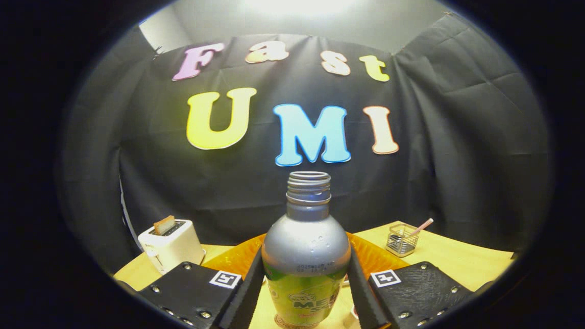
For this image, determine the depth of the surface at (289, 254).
3.4 in

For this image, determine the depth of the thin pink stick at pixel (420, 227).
13.3 in

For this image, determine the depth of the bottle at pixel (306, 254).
3.3 in

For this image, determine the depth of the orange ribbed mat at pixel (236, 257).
3.8 in

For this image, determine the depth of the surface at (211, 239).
23.4 in

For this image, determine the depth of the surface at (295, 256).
3.3 in

